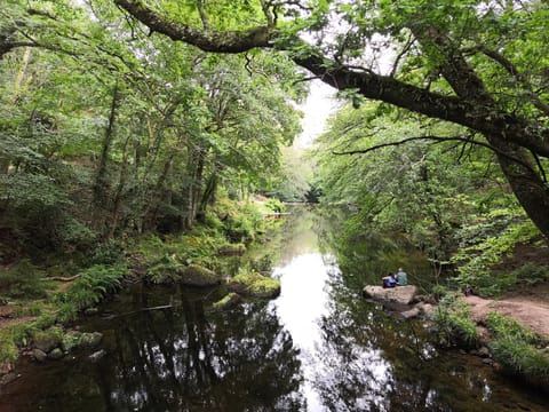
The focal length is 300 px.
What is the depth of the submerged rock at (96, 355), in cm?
620.3
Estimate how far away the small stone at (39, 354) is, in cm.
582.4
